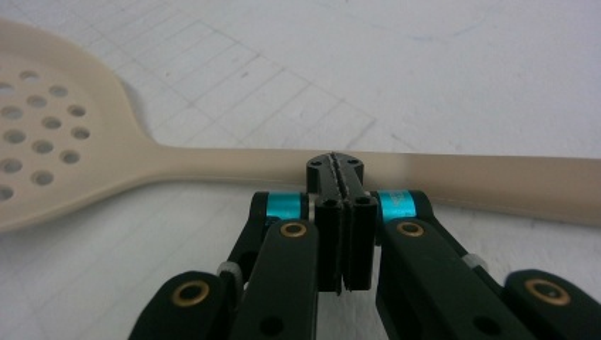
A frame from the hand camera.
farther from camera (the point at (x=390, y=291) vs the point at (x=452, y=53)): point at (x=452, y=53)
the point at (x=19, y=60) camera range (meters): 0.18
the point at (x=338, y=157) depth from viewpoint (meters): 0.10
the point at (x=350, y=293) range from camera (meters): 0.09
the point at (x=328, y=109) depth estimate (meters): 0.14
the point at (x=571, y=92) depth (meters): 0.14
